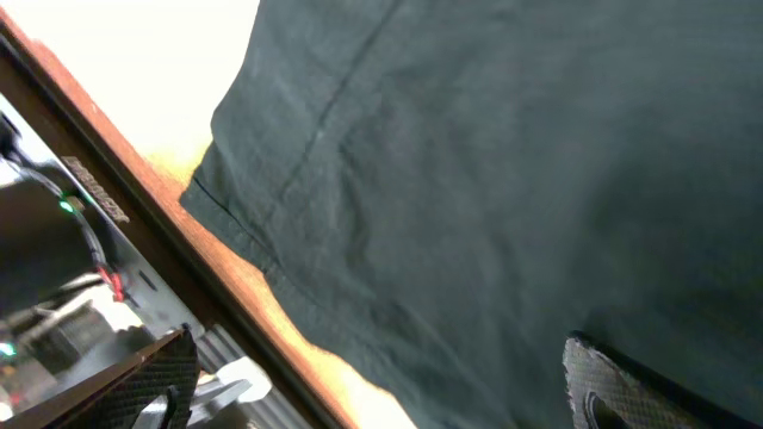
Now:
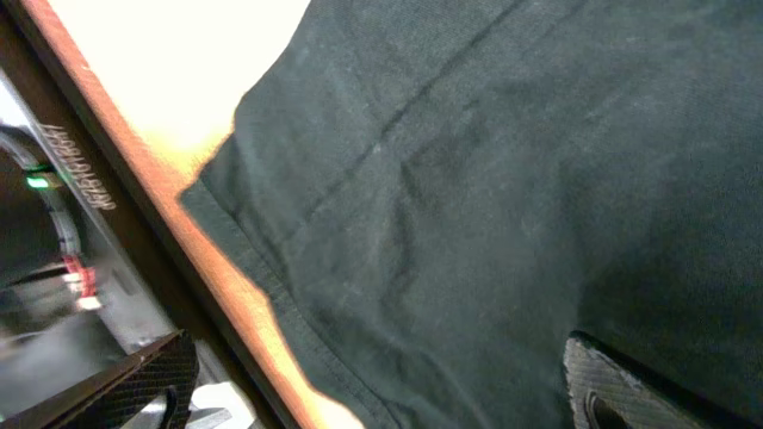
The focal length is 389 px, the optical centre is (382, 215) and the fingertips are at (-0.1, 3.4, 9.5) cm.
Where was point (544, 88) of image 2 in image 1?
[422, 68]
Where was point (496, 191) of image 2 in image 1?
[411, 153]
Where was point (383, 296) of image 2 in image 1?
[348, 253]
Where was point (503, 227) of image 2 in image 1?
[423, 181]
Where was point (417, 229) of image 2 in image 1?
[362, 194]
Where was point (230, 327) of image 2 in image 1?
[242, 311]
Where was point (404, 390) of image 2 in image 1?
[379, 331]
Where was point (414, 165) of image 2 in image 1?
[348, 142]
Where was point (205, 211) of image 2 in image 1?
[203, 208]
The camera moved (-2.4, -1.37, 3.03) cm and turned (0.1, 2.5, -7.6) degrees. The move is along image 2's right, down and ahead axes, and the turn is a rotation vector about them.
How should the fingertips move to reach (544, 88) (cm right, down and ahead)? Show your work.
Same point in image 1: (422, 68)
Lens distortion: small
Without the rotation = (422, 68) rotated by (-0.1, -2.5, 7.6) degrees = (424, 75)
Disparity in x = 424 - 544 = -120 px
Pixels from centre = 424 - 382 = 42 px
Depth = (focal length · move right - pixels from centre · move ahead) / disparity = (389 · (-2.4) - 42 · 3.03) / (-120) = (-933.6 - 127.26) / (-120) = -1060.86 / (-120) = 8.8 cm
Right of the camera = (x - centre x) · depth / focal length = (544 - 382) · 8.8 / 389 = 3.7 cm
Down from the camera = (y - centre y) · depth / focal length = (88 - 215) · 8.8 / 389 = -2.9 cm
From the fingertips = (right, down, depth) - fingertips = (3.7, -2.9, 8.8) - (-0.1, 3.4, 9.5) = (3.8, -6.3, -0.7) cm
If I closed now, would that point be between the fingertips? no
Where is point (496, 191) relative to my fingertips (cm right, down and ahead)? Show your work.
Same point in image 1: (411, 153)
Lens distortion: small
Without the rotation = (411, 153) rotated by (-0.1, -2.5, 7.6) degrees = (402, 157)
Disparity in x = 402 - 496 = -94 px
Pixels from centre = 402 - 382 = 20 px
Depth = (focal length · move right - pixels from centre · move ahead) / disparity = (389 · (-2.4) - 20 · 3.03) / (-94) = (-933.6 - 60.6) / (-94) = -994.2 / (-94) = 10.6 cm
Right of the camera = (x - centre x) · depth / focal length = (496 - 382) · 10.6 / 389 = 3.1 cm
Down from the camera = (y - centre y) · depth / focal length = (191 - 215) · 10.6 / 389 = -0.7 cm
From the fingertips = (right, down, depth) - fingertips = (3.1, -0.7, 10.6) - (-0.1, 3.4, 9.5) = (3.2, -4.1, 1.1) cm
If I closed now, would that point be between the fingertips? no
